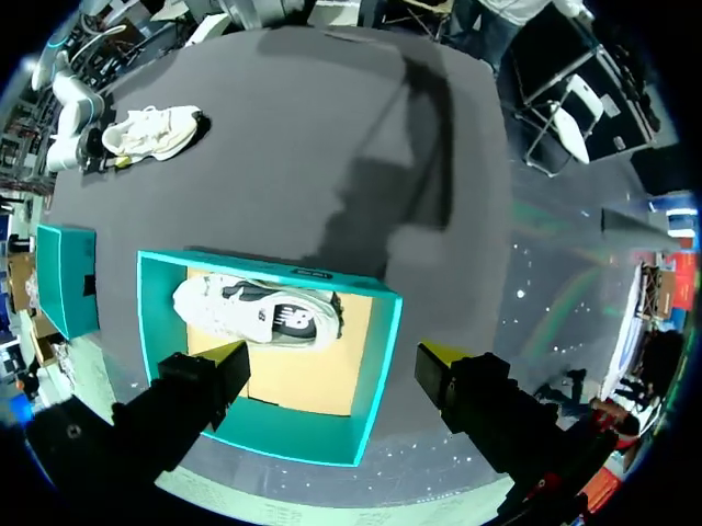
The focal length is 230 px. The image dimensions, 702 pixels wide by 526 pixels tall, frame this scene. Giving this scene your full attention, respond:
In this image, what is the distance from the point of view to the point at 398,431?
1.341ft

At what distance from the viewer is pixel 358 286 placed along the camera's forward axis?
0.268 meters

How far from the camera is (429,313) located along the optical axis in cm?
40.1

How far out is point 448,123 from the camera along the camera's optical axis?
1.258ft

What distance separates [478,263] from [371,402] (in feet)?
1.055

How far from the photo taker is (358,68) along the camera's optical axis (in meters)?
0.369

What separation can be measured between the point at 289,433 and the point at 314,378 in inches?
4.71

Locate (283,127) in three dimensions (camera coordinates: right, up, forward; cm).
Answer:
(-11.2, 25.4, 37.5)

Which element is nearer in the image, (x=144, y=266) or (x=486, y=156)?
(x=144, y=266)

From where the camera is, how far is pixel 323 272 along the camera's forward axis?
35.1 cm

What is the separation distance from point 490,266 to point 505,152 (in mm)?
269

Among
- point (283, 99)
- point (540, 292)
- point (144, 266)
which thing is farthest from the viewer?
point (540, 292)

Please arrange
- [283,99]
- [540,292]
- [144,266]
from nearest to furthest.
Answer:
1. [144,266]
2. [283,99]
3. [540,292]

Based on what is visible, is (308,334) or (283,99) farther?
(283,99)

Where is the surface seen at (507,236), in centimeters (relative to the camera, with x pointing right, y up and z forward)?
(34.7, 5.5, 40.0)

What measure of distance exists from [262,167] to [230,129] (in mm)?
123

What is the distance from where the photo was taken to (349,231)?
39.0 cm

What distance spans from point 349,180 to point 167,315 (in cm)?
40.7

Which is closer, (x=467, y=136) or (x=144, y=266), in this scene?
(x=144, y=266)

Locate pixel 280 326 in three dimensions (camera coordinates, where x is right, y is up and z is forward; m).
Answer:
(-0.096, -0.097, 0.337)

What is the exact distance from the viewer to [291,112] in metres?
0.374

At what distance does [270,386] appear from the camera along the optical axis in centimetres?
38.9

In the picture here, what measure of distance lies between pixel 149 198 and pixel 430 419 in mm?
805
